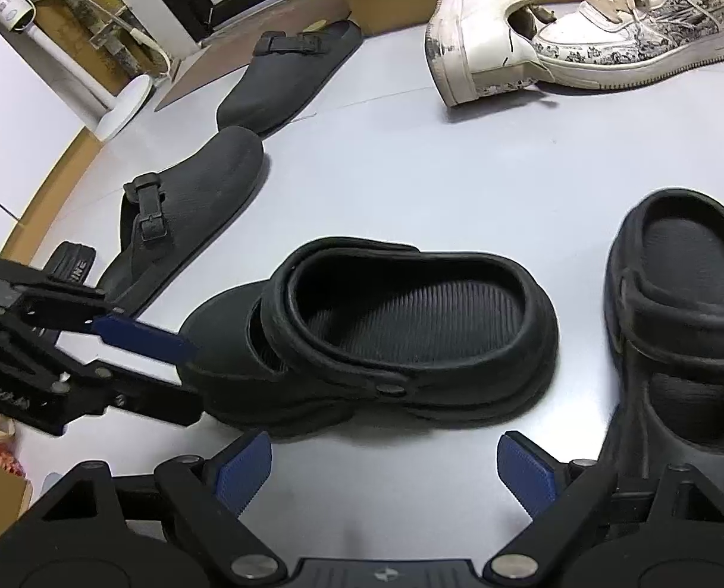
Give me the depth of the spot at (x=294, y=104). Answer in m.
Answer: 0.574 m
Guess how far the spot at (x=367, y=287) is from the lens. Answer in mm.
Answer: 264 mm
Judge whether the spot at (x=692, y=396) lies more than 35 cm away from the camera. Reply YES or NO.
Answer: NO
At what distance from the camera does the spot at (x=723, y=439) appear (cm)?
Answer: 12.8 cm
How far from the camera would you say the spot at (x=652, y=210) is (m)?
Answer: 0.217 m
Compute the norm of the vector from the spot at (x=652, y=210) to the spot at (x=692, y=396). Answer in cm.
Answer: 12.4 cm
